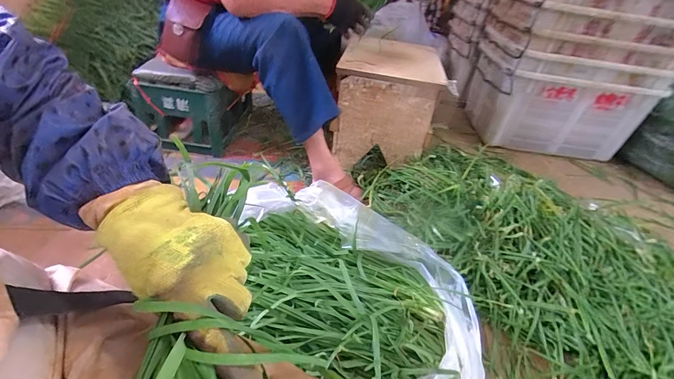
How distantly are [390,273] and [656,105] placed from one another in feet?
4.150

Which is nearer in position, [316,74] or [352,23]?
[316,74]

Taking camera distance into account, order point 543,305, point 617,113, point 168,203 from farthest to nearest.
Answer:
point 617,113, point 543,305, point 168,203

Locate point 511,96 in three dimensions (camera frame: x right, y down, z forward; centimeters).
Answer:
(66.4, -35.3, 127.5)

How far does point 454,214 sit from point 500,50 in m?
0.842

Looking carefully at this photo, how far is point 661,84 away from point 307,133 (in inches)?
48.75

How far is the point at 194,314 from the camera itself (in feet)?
0.723

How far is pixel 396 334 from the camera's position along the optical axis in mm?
575

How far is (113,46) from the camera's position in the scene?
1187 millimetres

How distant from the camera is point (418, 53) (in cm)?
116.8

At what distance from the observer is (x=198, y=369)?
0.682ft

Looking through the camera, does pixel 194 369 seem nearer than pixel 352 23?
Yes

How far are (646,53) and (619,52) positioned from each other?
84 millimetres

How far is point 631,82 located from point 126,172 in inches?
60.72

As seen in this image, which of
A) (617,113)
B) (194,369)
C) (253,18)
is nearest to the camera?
(194,369)

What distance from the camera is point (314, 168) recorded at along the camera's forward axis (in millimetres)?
1000

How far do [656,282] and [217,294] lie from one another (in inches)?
38.15

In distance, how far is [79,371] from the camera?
22.8cm

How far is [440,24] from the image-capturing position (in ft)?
5.844

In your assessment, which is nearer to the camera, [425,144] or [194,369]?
[194,369]

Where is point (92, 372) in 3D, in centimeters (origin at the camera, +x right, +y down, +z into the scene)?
(-17.3, 12.9, 23.7)

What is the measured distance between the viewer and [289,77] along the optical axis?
0.867 metres

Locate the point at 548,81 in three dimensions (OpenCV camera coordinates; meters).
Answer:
(0.758, -0.387, 1.204)
